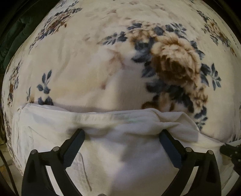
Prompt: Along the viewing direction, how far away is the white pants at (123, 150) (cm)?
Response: 10.3

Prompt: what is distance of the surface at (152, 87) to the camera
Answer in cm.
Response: 10.8

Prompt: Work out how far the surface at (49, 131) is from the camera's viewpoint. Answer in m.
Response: 0.112

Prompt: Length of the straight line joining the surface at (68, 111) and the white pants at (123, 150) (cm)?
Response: 9.0

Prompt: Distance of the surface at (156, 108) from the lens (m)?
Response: 0.106

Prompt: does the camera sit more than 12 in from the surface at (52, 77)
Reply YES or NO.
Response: NO.

